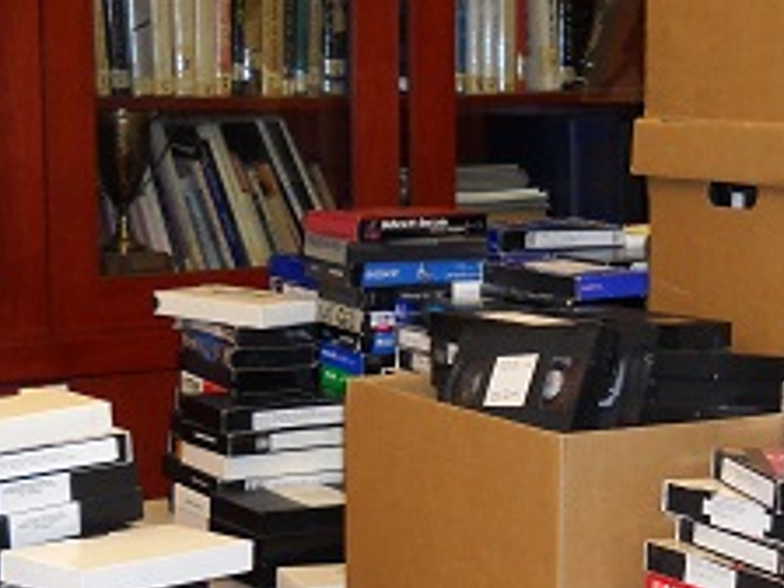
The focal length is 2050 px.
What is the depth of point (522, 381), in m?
1.952
